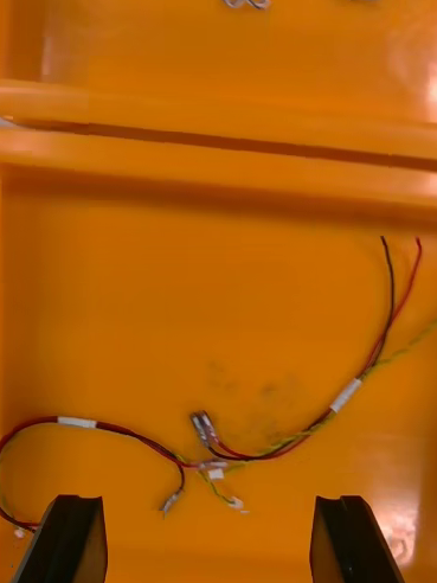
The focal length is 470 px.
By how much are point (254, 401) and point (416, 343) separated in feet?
0.337

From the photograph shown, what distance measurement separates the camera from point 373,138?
19.5cm

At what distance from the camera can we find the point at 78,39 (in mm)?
245

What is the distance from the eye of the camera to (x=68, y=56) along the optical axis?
246 millimetres

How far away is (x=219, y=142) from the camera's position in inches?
7.70

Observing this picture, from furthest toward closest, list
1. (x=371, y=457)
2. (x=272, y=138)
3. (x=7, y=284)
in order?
(x=371, y=457) → (x=7, y=284) → (x=272, y=138)

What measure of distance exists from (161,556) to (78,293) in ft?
0.585

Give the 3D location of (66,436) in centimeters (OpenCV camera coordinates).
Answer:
(-9.3, 8.9, 28.5)

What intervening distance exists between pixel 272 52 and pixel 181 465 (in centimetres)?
24.3

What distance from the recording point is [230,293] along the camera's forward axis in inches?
10.70

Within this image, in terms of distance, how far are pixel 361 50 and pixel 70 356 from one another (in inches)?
9.32

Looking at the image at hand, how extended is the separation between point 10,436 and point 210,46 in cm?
25.2

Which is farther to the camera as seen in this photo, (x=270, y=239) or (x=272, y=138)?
(x=270, y=239)

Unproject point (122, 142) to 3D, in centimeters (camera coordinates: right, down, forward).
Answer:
(-4.0, -6.2, 19.3)

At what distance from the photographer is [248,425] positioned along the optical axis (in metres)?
0.286

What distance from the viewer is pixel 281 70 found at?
249 mm

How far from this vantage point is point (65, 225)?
26.3 cm

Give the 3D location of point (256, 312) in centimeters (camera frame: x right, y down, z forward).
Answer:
(2.2, 1.2, 27.4)

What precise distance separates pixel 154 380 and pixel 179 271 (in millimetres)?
67

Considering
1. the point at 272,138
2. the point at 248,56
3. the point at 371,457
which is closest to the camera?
the point at 272,138

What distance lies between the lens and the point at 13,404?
28.1 centimetres

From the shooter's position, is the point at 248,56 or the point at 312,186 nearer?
the point at 312,186

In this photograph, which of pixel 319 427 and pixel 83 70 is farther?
pixel 319 427
